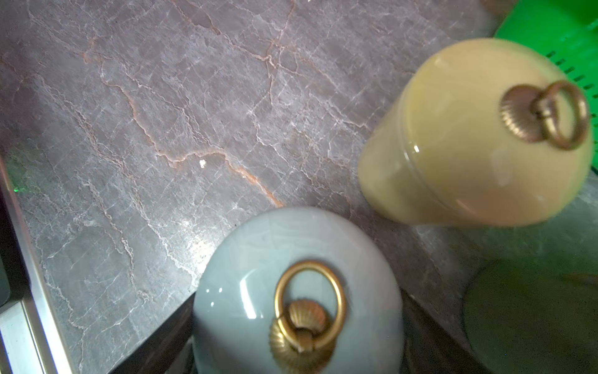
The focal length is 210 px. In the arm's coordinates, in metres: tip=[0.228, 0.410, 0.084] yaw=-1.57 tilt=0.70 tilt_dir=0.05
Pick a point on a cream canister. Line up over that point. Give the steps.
Cream canister: at (469, 145)
Going straight down, the gripper lands at: (296, 303)
Error right in the picture ≈ 0.068 m
Error up in the picture ≈ 0.059 m
Picture right, in the arm's axes = (cos(yaw), sin(yaw)) = (cos(-1.57), sin(-1.57)) = (0.001, -1.000)
Picture up, in the arm's axes = (-sin(yaw), cos(yaw)) = (1.000, 0.001)
Move = error right * picture right + error up * picture up = 0.068 * (0.001, -1.000) + 0.059 * (1.000, 0.001) = (0.059, -0.068) m
New position = tip + move = (0.228, 0.410) + (0.059, -0.068) = (0.287, 0.342) m
Distance to move = sqrt(0.059^2 + (-0.068)^2) = 0.090 m
Already lined up (within 0.02 m)? 0.090 >= 0.02, so no
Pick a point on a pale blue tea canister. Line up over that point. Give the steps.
Pale blue tea canister: at (291, 290)
Going straight down, the gripper lands at: (296, 303)
Error right in the picture ≈ 0.000 m
Error up in the picture ≈ 0.012 m
Picture right, in the arm's axes = (cos(yaw), sin(yaw)) = (cos(-1.57), sin(-1.57)) = (0.001, -1.000)
Picture up, in the arm's axes = (-sin(yaw), cos(yaw)) = (1.000, 0.001)
Move = error right * picture right + error up * picture up = 0.000 * (0.001, -1.000) + 0.012 * (1.000, 0.001) = (0.012, 0.000) m
New position = tip + move = (0.228, 0.410) + (0.012, 0.000) = (0.240, 0.410) m
Distance to move = sqrt(0.012^2 + 0.000^2) = 0.012 m
Already lined up (within 0.02 m)? 0.012 < 0.02, so yes
